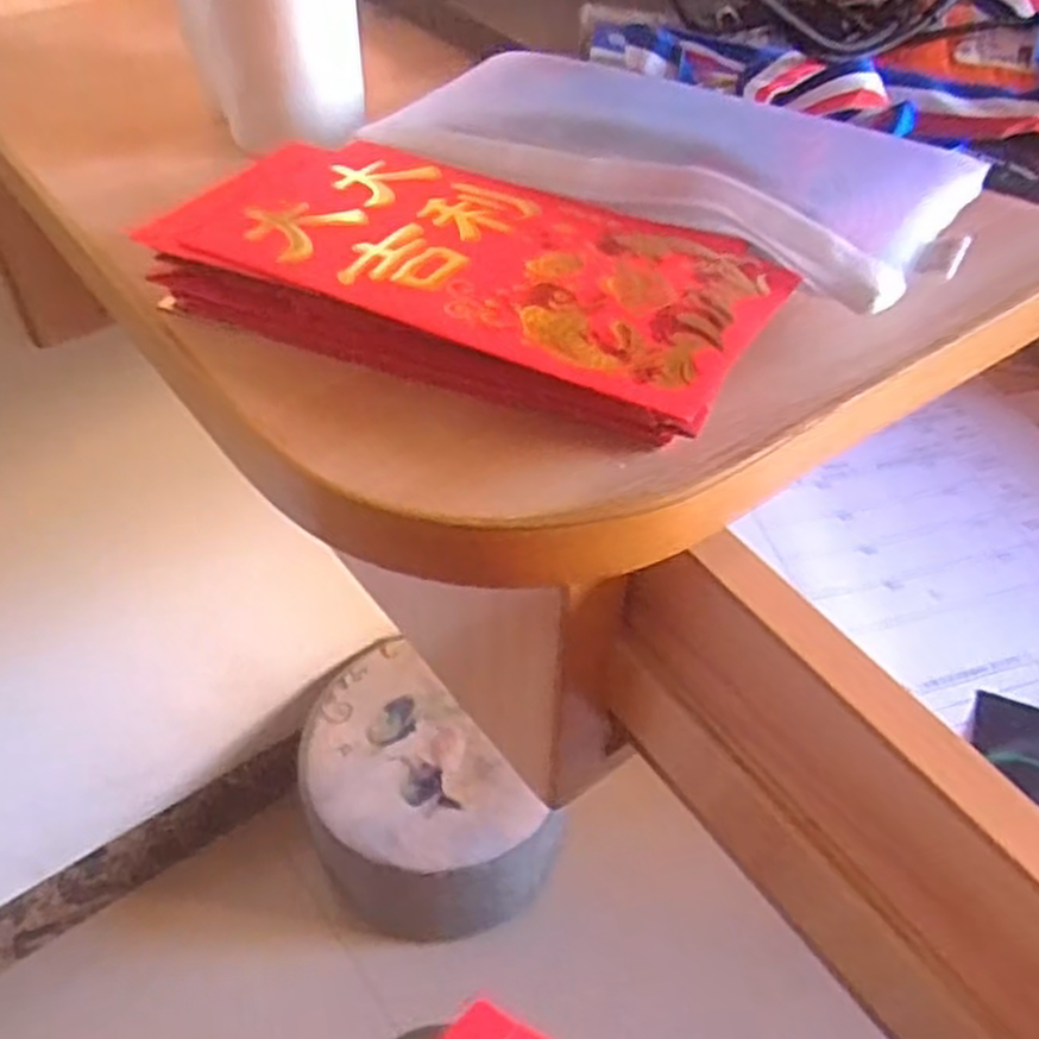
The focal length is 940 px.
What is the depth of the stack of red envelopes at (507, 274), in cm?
28.9
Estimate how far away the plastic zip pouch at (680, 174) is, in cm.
32.6
